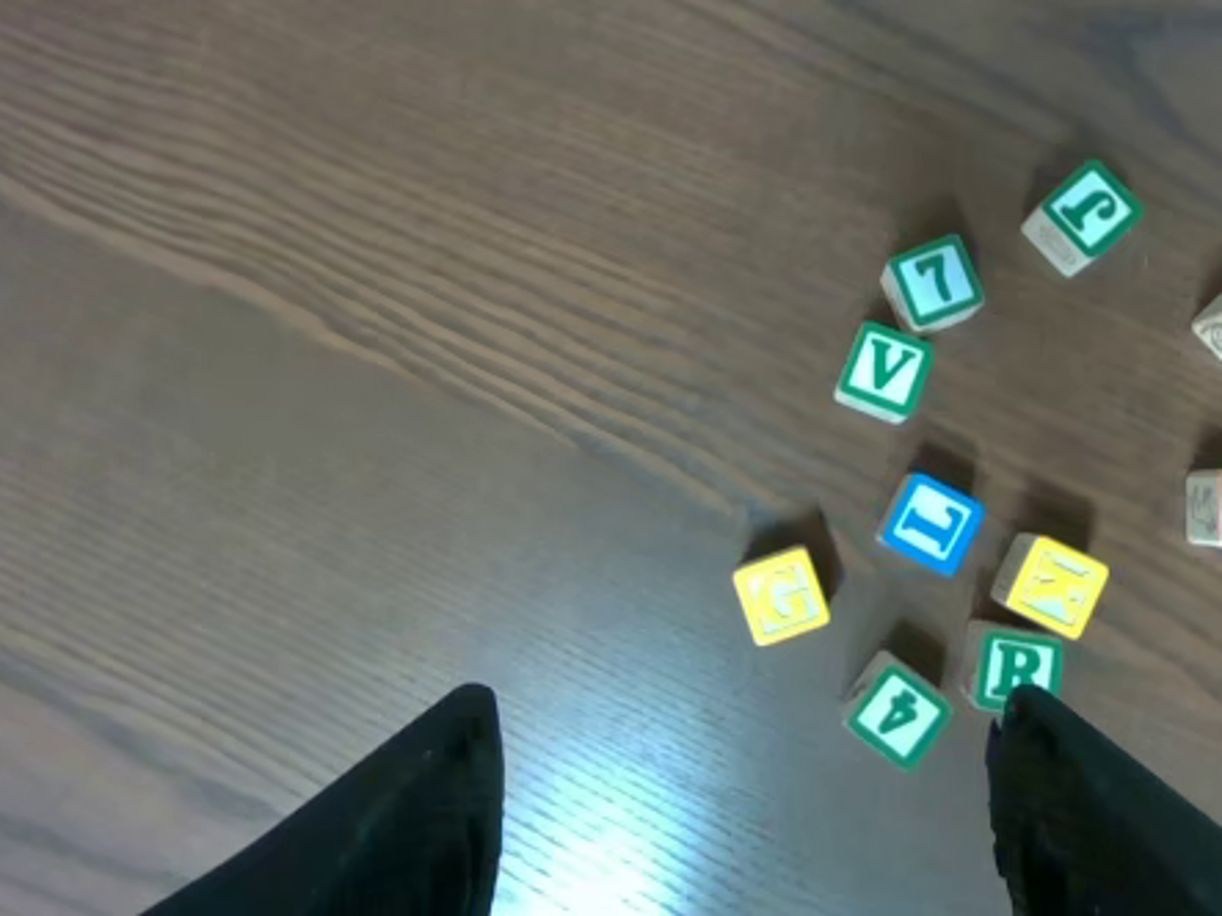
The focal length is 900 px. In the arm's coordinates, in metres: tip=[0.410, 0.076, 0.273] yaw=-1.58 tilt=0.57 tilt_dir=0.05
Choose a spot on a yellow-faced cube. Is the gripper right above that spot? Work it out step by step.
Yellow-faced cube: at (782, 600)
Where the gripper would land: (754, 583)
Offset right in the image ≈ 0.011 m
Offset up in the image ≈ -0.007 m
Image right, in the arm's axes = (cos(yaw), sin(yaw)) = (cos(-1.58), sin(-1.58)) = (-0.009, -1.000)
Image up, in the arm's axes = (-sin(yaw), cos(yaw)) = (1.000, -0.009)
Move = offset right × image right + offset up × image up = 0.011 × (-0.009, -1.000) + (-0.007) × (1.000, -0.009) = (-0.007, -0.011) m
Goal = tip + move = (0.410, 0.076) + (-0.007, -0.011) = (0.403, 0.065) m
Distance to move = √((-0.007)² + (-0.011)²) = 0.013 m
Lined up (within 0.02 m)? 0.013 < 0.02, so yes
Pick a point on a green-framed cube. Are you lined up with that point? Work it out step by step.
Green-framed cube: at (930, 282)
Where the gripper would land: (754, 583)
Offset right in the image ≈ 0.067 m
Offset up in the image ≈ 0.117 m
Image right, in the arm's axes = (cos(yaw), sin(yaw)) = (cos(-1.58), sin(-1.58)) = (-0.009, -1.000)
Image up, in the arm's axes = (-sin(yaw), cos(yaw)) = (1.000, -0.009)
Move = offset right × image right + offset up × image up = 0.067 × (-0.009, -1.000) + 0.117 × (1.000, -0.009) = (0.116, -0.068) m
Goal = tip + move = (0.410, 0.076) + (0.116, -0.068) = (0.526, 0.008) m
Distance to move = √(0.116² + (-0.068)²) = 0.134 m
Lined up (within 0.02 m)? 0.134 ≥ 0.02, so no
